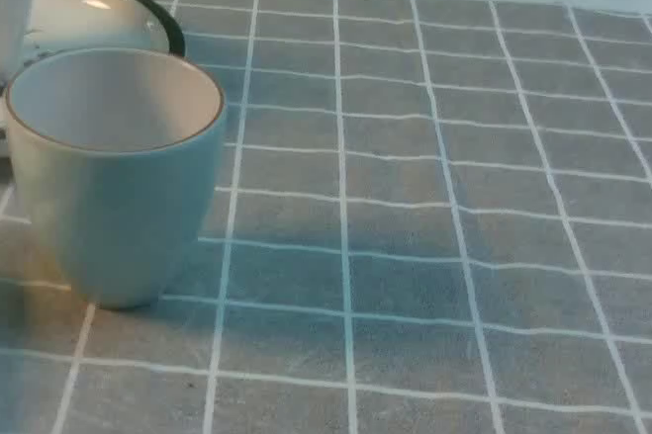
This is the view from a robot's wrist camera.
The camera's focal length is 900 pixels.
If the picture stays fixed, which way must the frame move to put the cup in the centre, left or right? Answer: Left
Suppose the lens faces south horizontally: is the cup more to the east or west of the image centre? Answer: East
